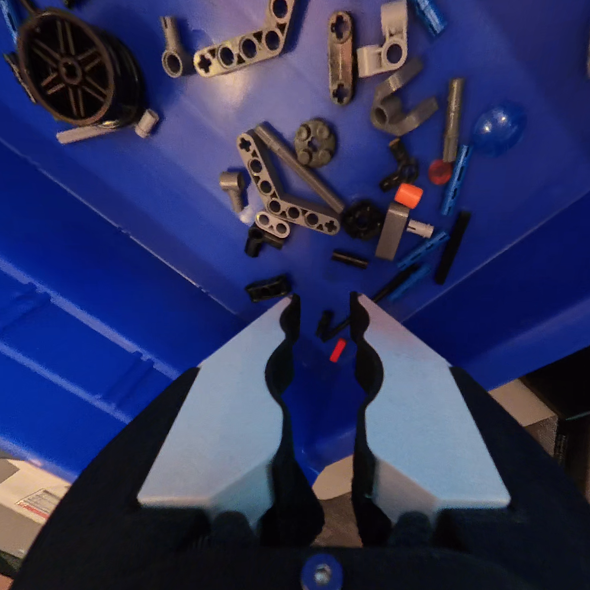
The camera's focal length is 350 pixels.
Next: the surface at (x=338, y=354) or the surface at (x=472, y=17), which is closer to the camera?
the surface at (x=472, y=17)
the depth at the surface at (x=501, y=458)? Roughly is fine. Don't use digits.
six centimetres
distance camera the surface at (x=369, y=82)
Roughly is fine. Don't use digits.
twelve centimetres
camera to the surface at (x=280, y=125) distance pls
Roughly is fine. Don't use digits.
fourteen centimetres
